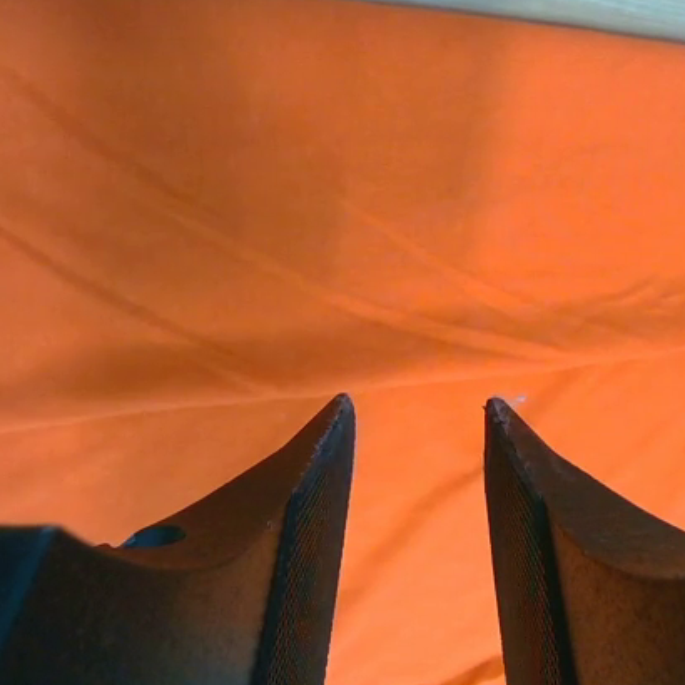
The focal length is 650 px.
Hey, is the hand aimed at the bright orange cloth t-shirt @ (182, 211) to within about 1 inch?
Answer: no
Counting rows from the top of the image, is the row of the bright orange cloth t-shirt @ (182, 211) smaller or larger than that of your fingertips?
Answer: smaller
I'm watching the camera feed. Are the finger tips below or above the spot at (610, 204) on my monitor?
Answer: below
